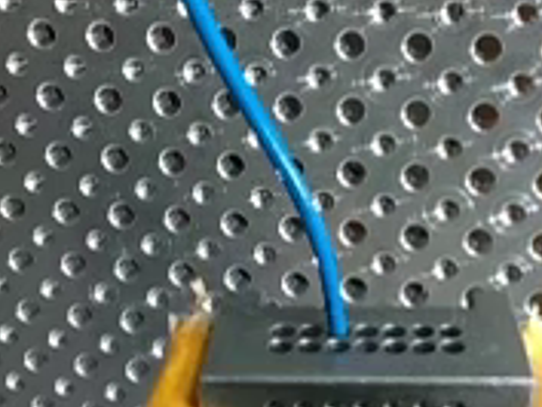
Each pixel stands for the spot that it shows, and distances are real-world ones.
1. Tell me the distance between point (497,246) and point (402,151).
approximately 4.2 cm
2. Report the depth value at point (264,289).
approximately 31.0 cm
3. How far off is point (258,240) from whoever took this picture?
approximately 30.4 cm
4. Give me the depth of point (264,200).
approximately 30.1 cm
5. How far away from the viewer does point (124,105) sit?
approximately 30.1 cm
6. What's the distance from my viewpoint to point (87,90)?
approximately 30.3 cm
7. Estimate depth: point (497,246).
approximately 28.0 cm
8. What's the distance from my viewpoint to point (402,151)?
approximately 27.9 cm
